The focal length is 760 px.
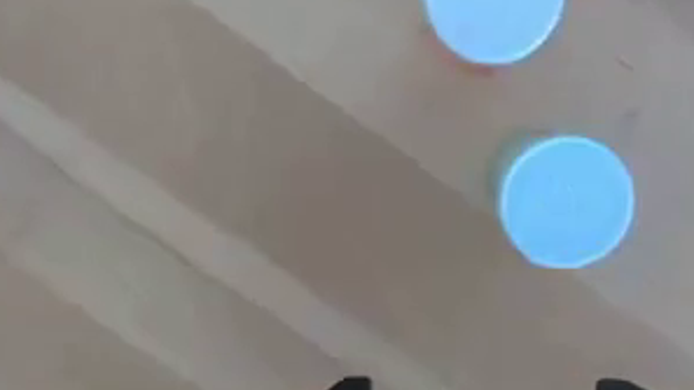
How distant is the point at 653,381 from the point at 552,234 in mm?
85

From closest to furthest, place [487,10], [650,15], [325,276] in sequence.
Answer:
1. [487,10]
2. [650,15]
3. [325,276]

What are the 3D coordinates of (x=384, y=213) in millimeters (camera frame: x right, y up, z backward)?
(11, -5, -211)

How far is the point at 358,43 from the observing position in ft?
0.68

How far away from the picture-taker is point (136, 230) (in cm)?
22.2

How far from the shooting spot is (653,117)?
19.7cm

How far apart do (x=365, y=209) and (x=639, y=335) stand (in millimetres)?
84

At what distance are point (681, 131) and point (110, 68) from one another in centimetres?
15.5

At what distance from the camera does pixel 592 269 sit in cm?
20.3

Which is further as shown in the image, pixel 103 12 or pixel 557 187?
pixel 103 12

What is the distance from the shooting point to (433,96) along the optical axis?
20.6cm

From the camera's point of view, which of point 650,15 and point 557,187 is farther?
point 650,15

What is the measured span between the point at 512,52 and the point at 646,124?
0.07 metres

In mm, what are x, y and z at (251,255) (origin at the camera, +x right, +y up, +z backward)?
(-27, -18, -218)

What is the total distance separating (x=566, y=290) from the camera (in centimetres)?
20.5

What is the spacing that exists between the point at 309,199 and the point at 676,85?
0.10 meters

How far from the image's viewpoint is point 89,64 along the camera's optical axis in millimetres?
219

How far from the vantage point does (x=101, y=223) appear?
0.733 feet

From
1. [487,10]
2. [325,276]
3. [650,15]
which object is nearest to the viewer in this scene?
[487,10]

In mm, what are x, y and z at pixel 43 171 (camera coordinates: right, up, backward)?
(-85, 6, -224)

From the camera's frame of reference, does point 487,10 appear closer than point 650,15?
Yes

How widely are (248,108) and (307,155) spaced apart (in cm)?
2.0

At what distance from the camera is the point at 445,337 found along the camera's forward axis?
21.2cm
